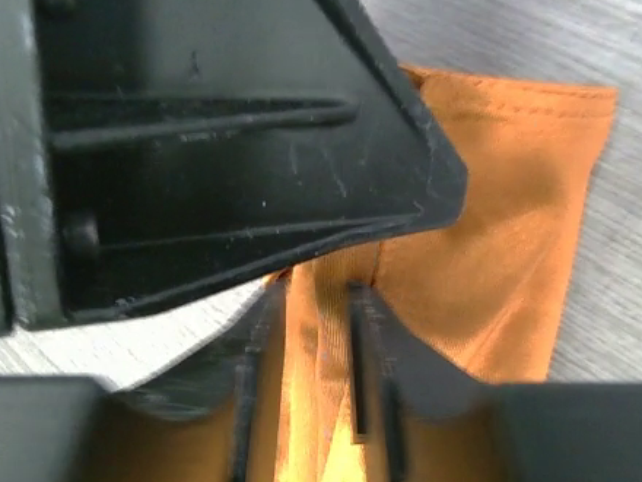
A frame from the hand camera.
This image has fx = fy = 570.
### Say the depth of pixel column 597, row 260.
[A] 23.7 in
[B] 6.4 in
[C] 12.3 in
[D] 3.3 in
B

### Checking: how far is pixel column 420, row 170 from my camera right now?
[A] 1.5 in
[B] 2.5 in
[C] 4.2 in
C

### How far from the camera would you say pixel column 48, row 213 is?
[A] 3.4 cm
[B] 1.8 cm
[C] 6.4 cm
C

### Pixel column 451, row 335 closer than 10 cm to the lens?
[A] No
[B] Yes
A

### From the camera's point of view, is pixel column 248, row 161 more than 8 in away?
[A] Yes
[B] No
B

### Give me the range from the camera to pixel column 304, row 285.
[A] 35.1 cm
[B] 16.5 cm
B

